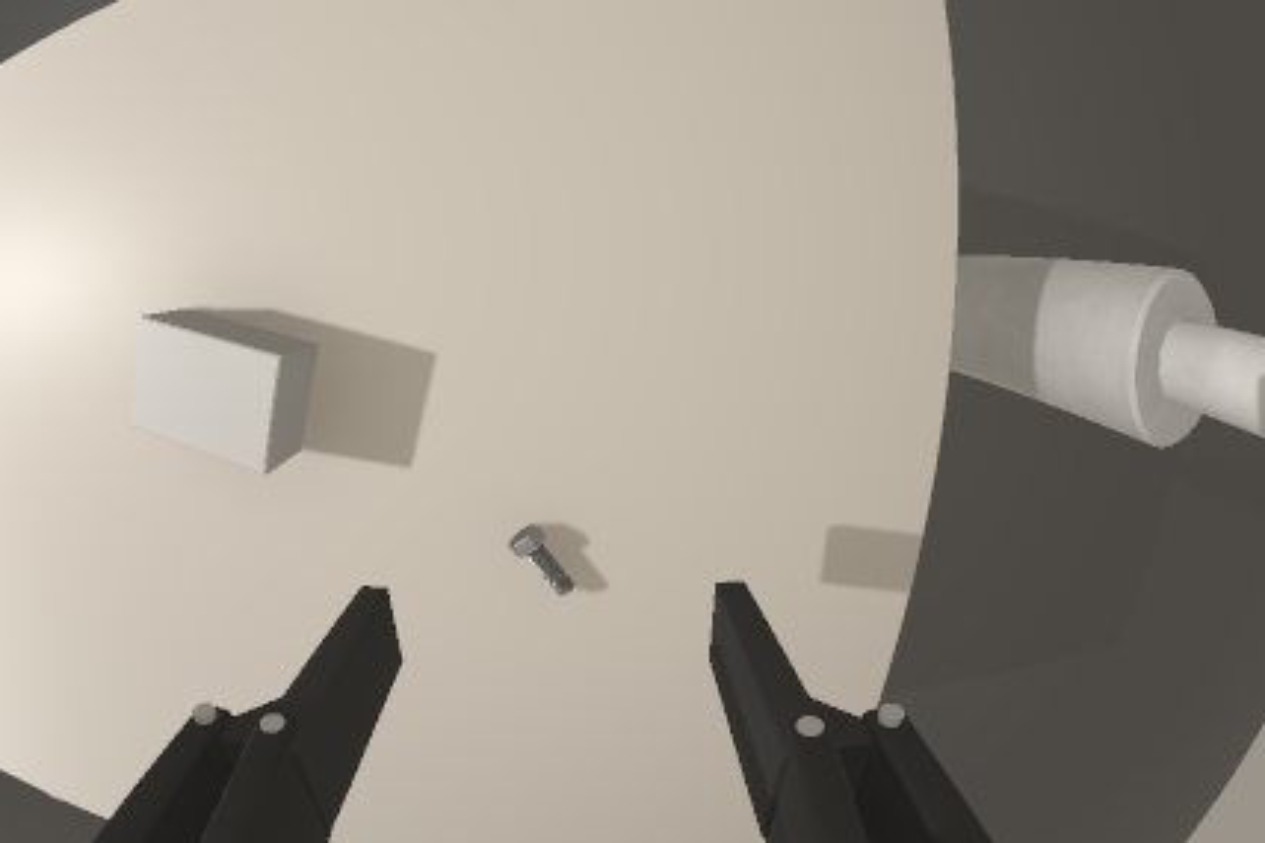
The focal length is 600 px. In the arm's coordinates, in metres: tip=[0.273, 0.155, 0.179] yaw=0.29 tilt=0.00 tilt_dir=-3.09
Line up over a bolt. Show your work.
Bolt: at (542, 557)
Spot straight below the gripper: (563, 496)
Gap right in the image ≈ -0.008 m
Gap up in the image ≈ -0.021 m
Image right, in the arm's axes = (cos(yaw), sin(yaw)) = (cos(0.29), sin(0.29)) = (0.958, 0.286)
Image up, in the arm's axes = (-sin(yaw), cos(yaw)) = (-0.286, 0.958)
Move = gap right × image right + gap up × image up = -0.008 × (0.958, 0.286) + (-0.021) × (-0.286, 0.958) = (-0.002, -0.022) m
Goal = tip + move = (0.273, 0.155) + (-0.002, -0.022) = (0.271, 0.133) m
Distance to move = √((-0.002)² + (-0.022)²) = 0.022 m
Lined up to begin with (within 0.02 m)? 0.022 ≥ 0.02, so no
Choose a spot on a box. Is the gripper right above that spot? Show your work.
Box: at (223, 388)
Spot straight below the gripper: (563, 496)
Gap right in the image ≈ -0.116 m
Gap up in the image ≈ 0.053 m
Image right, in the arm's axes = (cos(yaw), sin(yaw)) = (cos(0.29), sin(0.29)) = (0.958, 0.286)
Image up, in the arm's axes = (-sin(yaw), cos(yaw)) = (-0.286, 0.958)
Move = gap right × image right + gap up × image up = -0.116 × (0.958, 0.286) + 0.053 × (-0.286, 0.958) = (-0.126, 0.018) m
Goal = tip + move = (0.273, 0.155) + (-0.126, 0.018) = (0.147, 0.173) m
Distance to move = √((-0.126)² + 0.018²) = 0.127 m
Lined up (within 0.02 m)? 0.127 ≥ 0.02, so no
